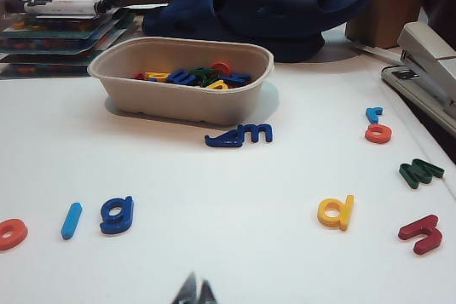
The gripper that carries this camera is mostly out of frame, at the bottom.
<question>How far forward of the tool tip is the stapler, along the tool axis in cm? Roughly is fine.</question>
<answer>Approximately 30 centimetres.</answer>
